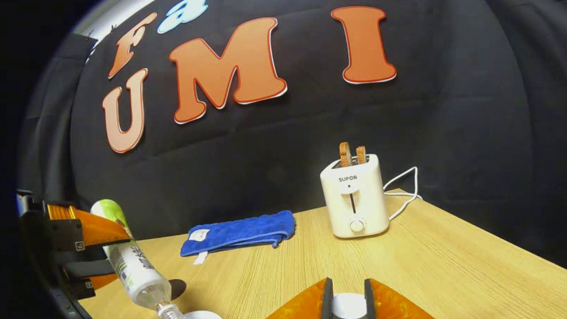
distance camera to the spot at pixel column 391, row 260 - 0.290 m
depth to the spot at pixel column 422, row 33 - 0.497 m
viewer distance to the spot at pixel column 292, row 54 - 0.591 m
the spot at pixel column 533, row 160 depth from viewpoint - 0.283 m
